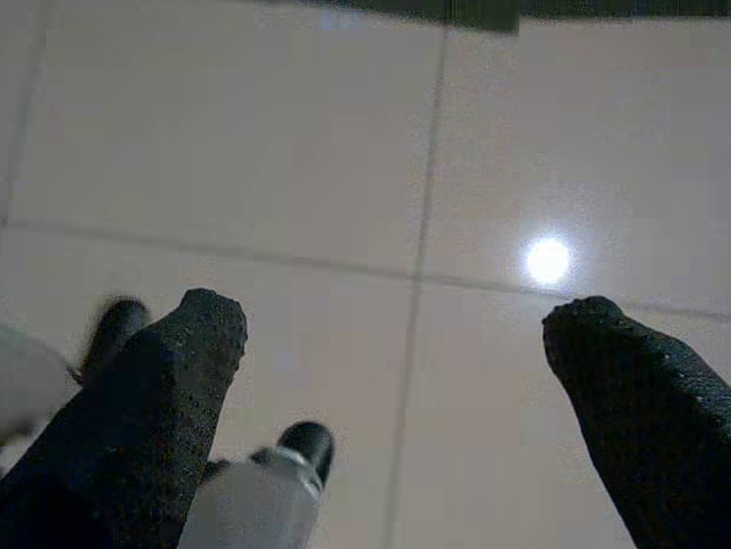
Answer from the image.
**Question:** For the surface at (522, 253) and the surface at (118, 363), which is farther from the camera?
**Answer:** the surface at (522, 253)

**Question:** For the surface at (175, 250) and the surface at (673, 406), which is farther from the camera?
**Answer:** the surface at (175, 250)

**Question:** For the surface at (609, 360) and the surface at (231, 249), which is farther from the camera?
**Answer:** the surface at (231, 249)

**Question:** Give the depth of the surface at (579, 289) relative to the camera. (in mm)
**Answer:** approximately 657 mm

